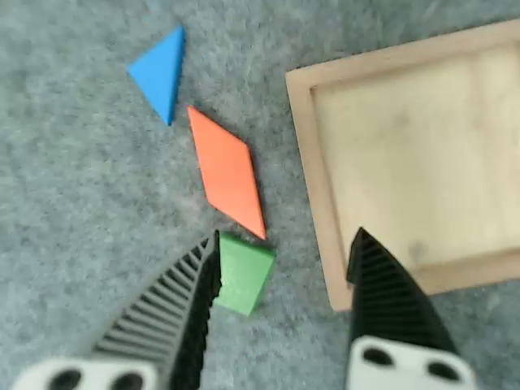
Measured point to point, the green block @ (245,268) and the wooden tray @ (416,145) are 105 mm apart.
